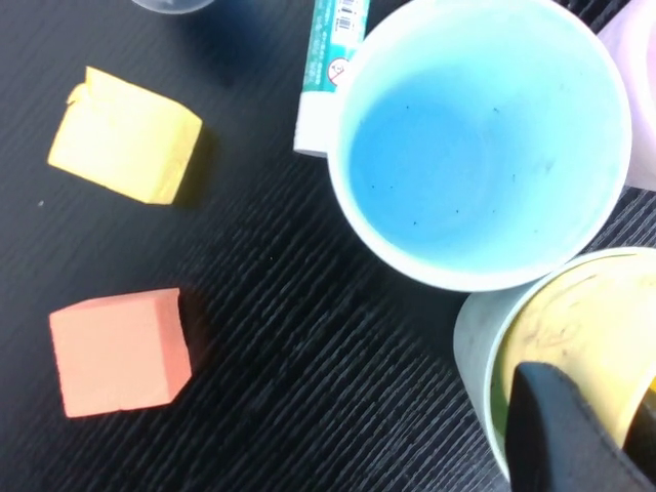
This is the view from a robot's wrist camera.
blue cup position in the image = (481,134)
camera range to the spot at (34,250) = 26.4 centimetres.
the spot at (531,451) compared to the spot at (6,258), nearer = The spot at (531,451).
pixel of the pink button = Pink button not found.
